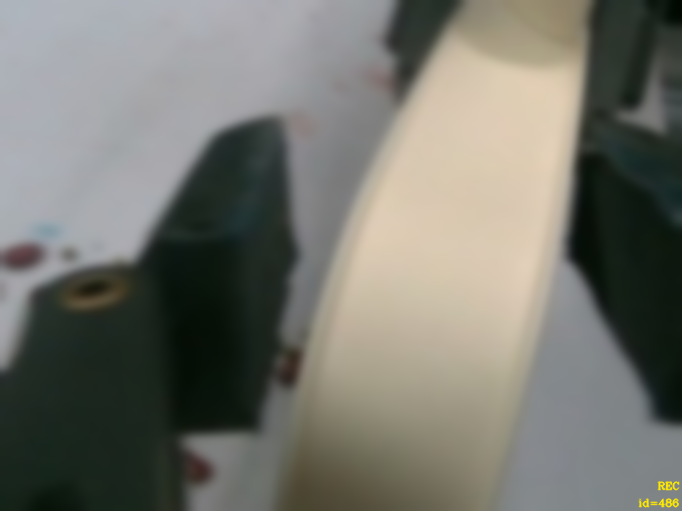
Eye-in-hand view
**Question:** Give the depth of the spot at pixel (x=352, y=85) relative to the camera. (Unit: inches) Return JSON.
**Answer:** {"answer_in": 12.1}

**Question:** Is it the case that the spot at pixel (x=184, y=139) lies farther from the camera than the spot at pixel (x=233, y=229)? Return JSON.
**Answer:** {"answer": true}

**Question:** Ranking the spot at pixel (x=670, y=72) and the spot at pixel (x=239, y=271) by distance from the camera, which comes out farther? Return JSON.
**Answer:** {"answer": "spot at pixel (x=670, y=72)"}

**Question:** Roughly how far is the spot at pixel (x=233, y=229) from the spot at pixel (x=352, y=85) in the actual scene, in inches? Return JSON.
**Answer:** {"answer_in": 9.3}

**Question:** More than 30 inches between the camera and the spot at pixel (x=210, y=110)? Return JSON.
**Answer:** {"answer": false}

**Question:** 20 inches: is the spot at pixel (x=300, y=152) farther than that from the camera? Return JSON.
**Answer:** {"answer": false}

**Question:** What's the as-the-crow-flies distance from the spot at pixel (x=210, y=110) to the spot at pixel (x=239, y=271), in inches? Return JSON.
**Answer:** {"answer_in": 9.1}

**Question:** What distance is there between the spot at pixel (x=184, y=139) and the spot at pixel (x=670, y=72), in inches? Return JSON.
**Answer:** {"answer_in": 56.5}

